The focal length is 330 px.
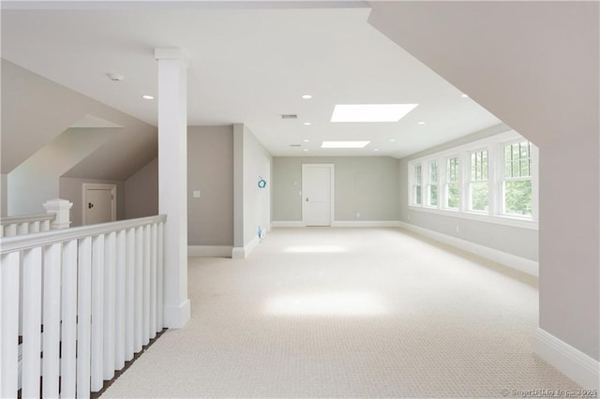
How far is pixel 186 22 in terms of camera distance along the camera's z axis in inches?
90.3

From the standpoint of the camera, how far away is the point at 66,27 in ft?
7.76

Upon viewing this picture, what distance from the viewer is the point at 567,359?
1.89 meters

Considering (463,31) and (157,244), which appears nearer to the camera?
(463,31)

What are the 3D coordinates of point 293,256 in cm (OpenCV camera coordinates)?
(-10, 96, 562)

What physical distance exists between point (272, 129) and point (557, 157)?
464 cm

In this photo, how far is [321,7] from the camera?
1.96 m

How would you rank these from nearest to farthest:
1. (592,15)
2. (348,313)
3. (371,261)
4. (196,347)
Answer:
1. (592,15)
2. (196,347)
3. (348,313)
4. (371,261)

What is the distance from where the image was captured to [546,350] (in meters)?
2.06

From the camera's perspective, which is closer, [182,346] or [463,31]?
[463,31]

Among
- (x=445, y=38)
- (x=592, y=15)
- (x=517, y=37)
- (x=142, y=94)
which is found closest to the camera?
(x=592, y=15)

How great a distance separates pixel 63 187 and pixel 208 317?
13.8 ft

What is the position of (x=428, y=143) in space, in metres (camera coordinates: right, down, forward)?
(2.91, -1.26, 7.47)

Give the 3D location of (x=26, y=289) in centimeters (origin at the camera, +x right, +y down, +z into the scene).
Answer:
(-110, 36, 133)

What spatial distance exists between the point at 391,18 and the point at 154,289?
2.47 meters

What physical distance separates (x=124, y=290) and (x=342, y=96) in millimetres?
3079

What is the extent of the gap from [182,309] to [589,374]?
264 cm

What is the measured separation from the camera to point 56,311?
1492 millimetres

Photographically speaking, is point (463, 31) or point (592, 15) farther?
point (463, 31)

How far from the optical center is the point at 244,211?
5586mm

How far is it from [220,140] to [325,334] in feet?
13.4

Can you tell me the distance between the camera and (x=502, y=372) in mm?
1965

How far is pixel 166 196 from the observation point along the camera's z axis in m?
2.66
